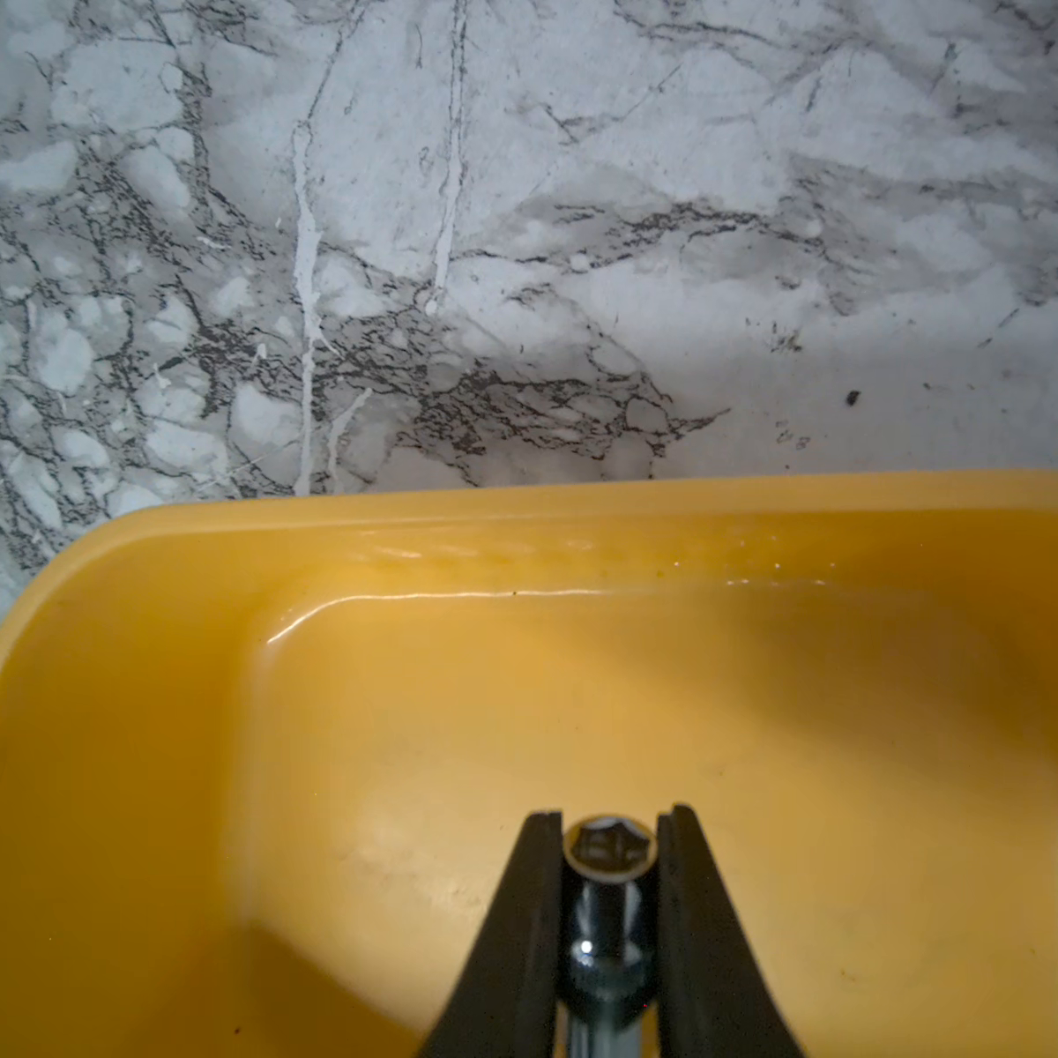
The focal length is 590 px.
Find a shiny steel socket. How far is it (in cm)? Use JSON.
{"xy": [610, 848], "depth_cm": 7.7}
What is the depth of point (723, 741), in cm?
15.0
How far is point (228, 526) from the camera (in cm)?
11.0
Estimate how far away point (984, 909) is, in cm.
13.6
